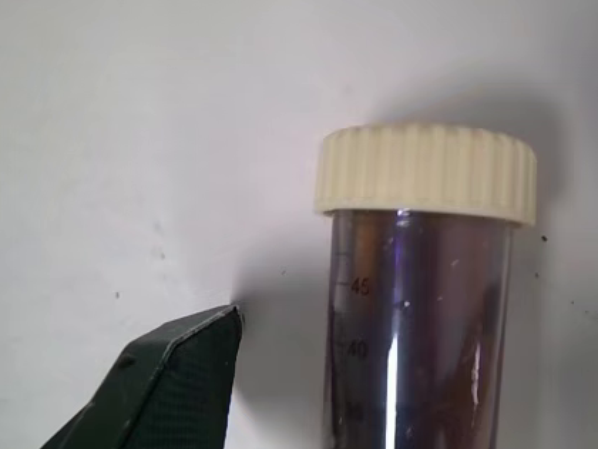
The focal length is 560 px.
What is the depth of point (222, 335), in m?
0.087
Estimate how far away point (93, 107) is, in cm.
9.8
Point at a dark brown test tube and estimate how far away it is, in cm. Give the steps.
Position in the image: (420, 418)
Edges: (325, 376), (500, 377)
Span in pixels = √((500 - 325)² + (377 - 376)²) = 175 px
Physical span ≈ 2.5 cm
Depth = focal length · physical span / span in pixels = 560 · 2.5 / 175 = 8.0 cm
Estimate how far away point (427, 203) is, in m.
0.075
